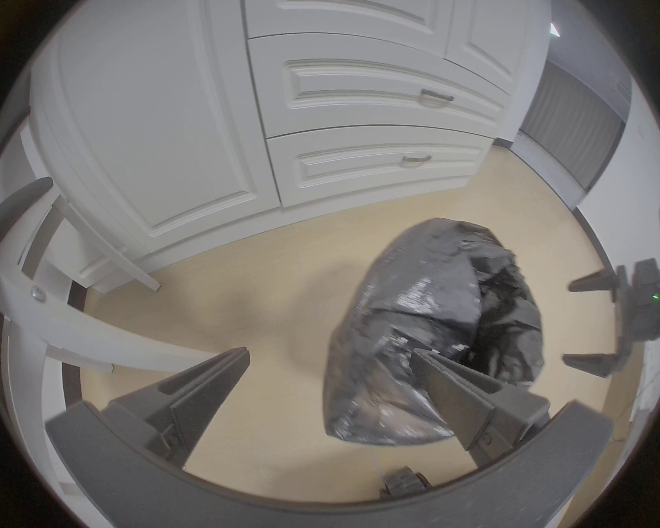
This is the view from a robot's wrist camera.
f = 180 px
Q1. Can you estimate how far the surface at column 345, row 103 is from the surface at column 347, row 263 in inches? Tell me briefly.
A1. Around 14.2 inches, point to point.

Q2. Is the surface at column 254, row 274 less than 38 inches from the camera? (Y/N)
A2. Y

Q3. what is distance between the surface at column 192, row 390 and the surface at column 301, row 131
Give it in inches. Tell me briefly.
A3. Approximately 15.7 inches.

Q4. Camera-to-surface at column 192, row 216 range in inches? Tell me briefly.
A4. The depth is 14.0 inches.

